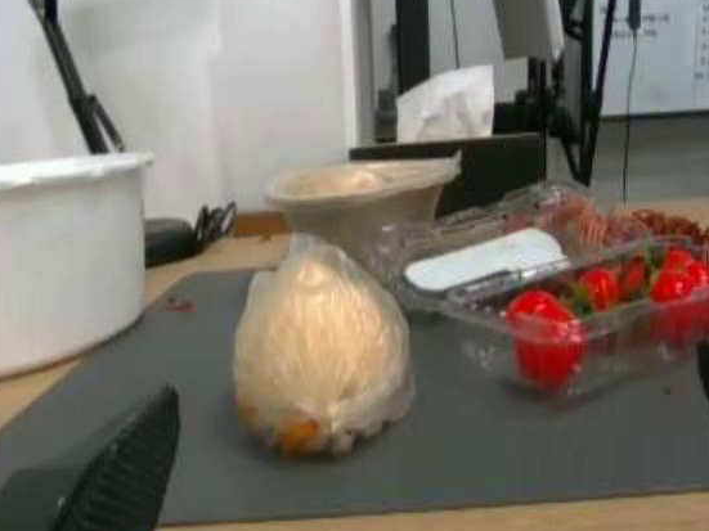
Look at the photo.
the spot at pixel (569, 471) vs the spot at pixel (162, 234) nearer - The spot at pixel (569, 471).
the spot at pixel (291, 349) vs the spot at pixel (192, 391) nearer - The spot at pixel (291, 349).
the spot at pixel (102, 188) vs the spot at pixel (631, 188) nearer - The spot at pixel (102, 188).
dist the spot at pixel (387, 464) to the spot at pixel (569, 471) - 0.07 m.
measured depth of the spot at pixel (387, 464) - 0.25 m.
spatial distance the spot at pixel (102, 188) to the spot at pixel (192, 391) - 0.13 m.
